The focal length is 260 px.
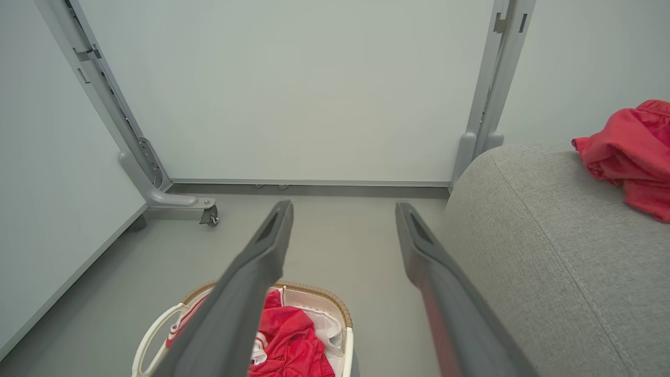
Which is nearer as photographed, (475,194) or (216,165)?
(475,194)

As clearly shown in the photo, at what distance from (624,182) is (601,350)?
0.609ft

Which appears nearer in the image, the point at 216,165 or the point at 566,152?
the point at 566,152

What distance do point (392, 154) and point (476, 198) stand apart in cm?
36.7

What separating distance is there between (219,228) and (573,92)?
100.1 cm

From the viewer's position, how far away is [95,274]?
0.68 metres

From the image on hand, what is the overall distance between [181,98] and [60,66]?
0.25 meters

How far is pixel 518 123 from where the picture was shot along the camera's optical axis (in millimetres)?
640

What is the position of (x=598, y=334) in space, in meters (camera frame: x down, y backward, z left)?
(0.117, -0.193, -0.210)

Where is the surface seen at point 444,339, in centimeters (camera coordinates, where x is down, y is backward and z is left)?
(3.8, -6.3, -2.7)

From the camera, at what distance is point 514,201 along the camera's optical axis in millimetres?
322

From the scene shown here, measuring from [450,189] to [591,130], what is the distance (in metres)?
0.36

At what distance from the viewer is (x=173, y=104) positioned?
722 millimetres

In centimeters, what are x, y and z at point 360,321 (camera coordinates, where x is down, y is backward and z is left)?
(27.8, -53.1, -5.4)

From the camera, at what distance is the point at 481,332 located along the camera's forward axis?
5.8 cm

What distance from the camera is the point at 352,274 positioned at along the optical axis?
62.1 centimetres

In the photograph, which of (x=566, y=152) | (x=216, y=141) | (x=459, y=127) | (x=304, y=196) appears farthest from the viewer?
(x=304, y=196)

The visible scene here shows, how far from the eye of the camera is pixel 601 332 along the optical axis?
192 millimetres

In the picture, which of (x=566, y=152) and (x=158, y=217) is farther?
(x=158, y=217)

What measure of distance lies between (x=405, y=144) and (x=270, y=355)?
1.888 feet

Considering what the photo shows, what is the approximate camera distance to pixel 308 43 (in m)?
0.59

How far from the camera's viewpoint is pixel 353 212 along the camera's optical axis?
0.80m

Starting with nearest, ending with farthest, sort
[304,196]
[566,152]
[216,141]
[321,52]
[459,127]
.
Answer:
[566,152] → [321,52] → [459,127] → [216,141] → [304,196]
